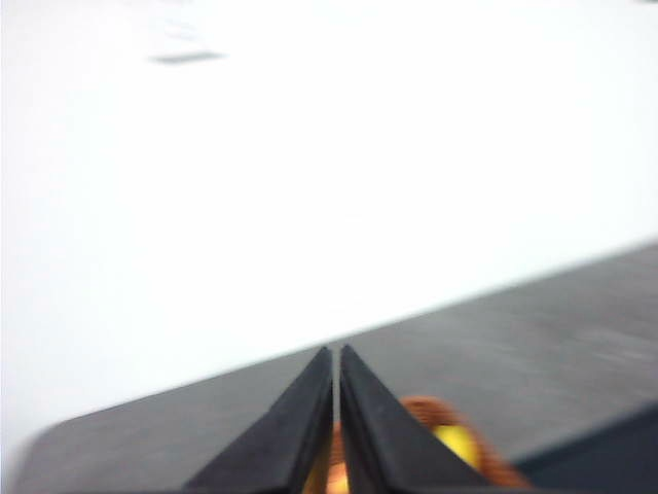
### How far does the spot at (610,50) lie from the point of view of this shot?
~0.848 meters.

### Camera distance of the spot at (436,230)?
~0.821 meters.

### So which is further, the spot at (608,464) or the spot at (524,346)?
The spot at (524,346).

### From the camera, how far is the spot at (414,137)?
~0.773 meters.

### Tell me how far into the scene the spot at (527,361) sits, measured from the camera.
~0.680 meters.

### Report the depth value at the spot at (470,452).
~0.447 meters.

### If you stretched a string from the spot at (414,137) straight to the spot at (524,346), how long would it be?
~0.374 meters.

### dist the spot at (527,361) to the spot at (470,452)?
~0.279 meters.

